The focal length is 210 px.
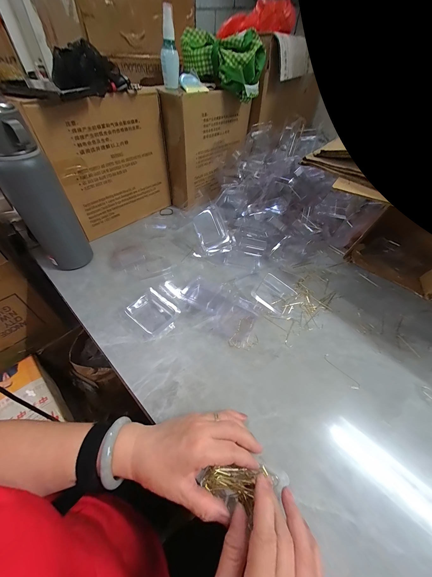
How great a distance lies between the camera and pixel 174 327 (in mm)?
385

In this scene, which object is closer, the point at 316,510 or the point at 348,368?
the point at 316,510

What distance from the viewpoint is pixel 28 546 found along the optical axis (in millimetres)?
160

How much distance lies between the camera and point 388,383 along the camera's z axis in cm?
33.7

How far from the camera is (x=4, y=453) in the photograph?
0.740ft

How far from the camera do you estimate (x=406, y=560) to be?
21.7cm

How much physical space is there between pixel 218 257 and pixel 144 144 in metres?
0.331

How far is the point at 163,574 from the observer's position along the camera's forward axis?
0.285 meters

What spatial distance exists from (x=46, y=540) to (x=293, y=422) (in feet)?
0.898

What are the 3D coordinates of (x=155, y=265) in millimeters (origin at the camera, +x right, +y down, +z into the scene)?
(-142, -55, 494)

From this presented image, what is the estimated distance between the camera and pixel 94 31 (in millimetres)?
490

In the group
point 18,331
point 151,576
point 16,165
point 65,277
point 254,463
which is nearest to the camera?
point 254,463

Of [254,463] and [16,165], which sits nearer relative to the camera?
[254,463]

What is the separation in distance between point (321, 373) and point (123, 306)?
1.222ft

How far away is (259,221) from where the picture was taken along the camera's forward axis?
0.527m

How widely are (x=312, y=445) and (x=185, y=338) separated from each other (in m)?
0.236

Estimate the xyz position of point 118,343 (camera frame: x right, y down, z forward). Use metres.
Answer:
(-0.168, 0.094, 0.359)

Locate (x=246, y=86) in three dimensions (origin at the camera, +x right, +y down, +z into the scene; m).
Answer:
(0.072, -0.482, 0.501)

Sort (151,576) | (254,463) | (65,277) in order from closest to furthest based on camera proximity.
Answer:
(254,463)
(151,576)
(65,277)

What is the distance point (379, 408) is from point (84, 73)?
76.3 centimetres

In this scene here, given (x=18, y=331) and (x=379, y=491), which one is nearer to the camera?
(x=379, y=491)

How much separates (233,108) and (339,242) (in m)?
0.464

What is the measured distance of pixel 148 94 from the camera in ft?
1.525
